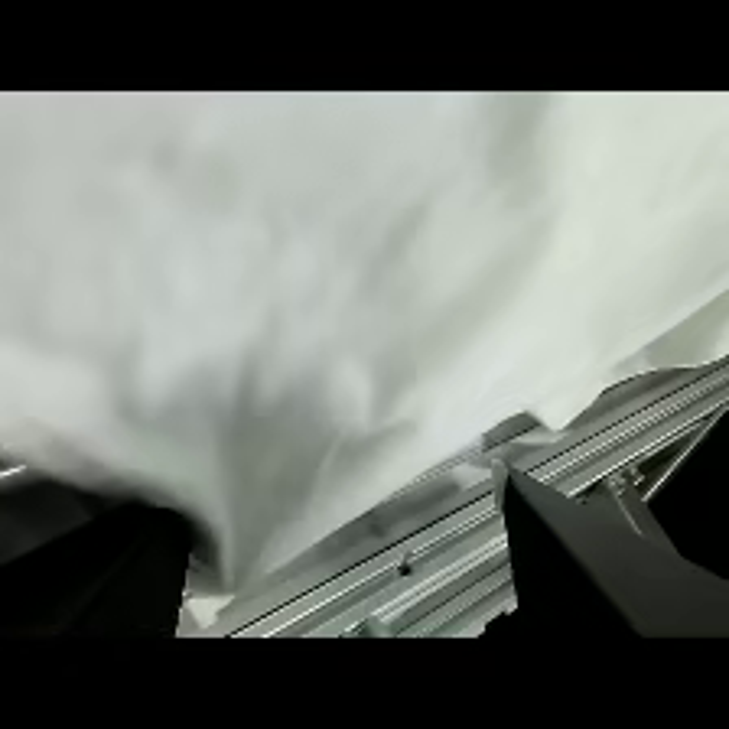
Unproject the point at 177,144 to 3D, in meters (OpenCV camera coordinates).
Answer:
(-0.022, -0.032, 0.107)

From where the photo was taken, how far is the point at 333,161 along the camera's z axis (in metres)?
0.127

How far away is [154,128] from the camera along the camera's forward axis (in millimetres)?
104

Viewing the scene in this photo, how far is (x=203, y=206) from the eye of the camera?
11.7 centimetres

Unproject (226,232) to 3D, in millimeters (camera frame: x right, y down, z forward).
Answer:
(-18, -23, 123)

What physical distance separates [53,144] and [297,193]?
0.042 m

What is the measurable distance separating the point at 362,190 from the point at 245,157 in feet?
0.087

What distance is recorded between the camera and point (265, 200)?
4.87 inches

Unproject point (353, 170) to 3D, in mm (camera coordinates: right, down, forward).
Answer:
(2, -35, 131)

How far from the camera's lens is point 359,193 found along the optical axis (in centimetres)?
13.6

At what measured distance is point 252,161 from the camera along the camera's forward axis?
0.117m

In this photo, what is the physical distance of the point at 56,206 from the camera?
0.337ft

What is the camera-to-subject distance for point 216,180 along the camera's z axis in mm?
115

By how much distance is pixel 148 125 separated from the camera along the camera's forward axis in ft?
0.337
